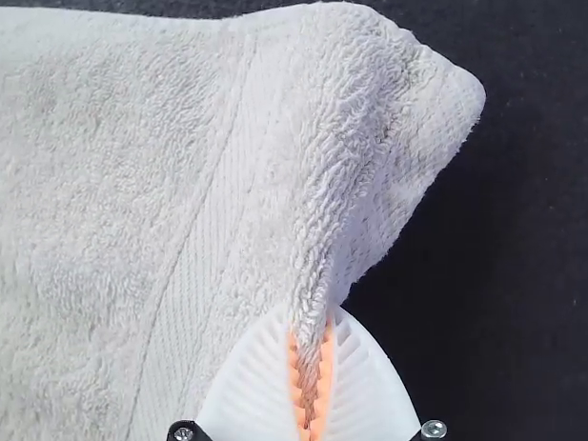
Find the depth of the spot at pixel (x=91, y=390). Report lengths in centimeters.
14.8
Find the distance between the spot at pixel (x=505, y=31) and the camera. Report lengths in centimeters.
17.0
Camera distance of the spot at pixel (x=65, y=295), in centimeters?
15.7
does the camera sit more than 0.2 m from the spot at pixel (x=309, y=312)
Nope
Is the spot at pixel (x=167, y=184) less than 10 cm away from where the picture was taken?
Nope
